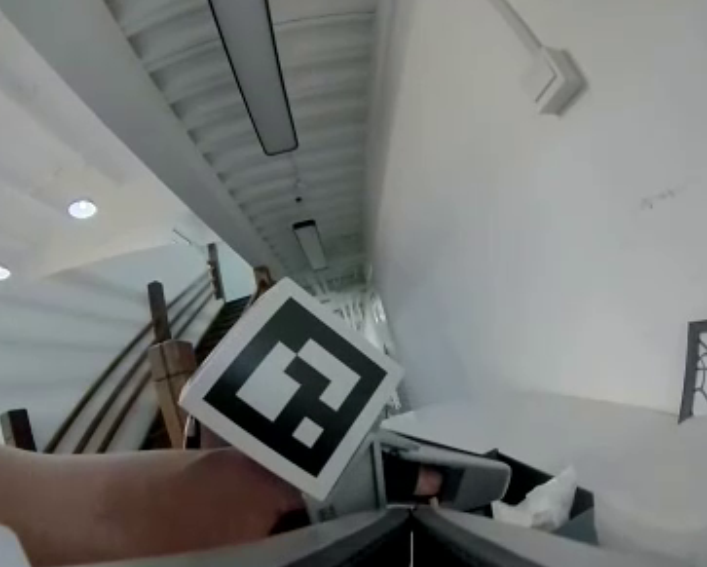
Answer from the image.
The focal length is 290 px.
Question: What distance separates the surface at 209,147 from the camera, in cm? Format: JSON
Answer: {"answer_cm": 190.2}

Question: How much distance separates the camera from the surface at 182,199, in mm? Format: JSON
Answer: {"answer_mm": 1977}

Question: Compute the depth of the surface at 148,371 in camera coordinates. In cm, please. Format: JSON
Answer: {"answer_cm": 260.1}

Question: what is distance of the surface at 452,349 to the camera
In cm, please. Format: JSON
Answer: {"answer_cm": 126.5}

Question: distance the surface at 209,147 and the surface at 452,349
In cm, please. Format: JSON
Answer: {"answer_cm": 195.3}

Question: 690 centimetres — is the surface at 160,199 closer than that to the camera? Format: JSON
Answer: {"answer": true}

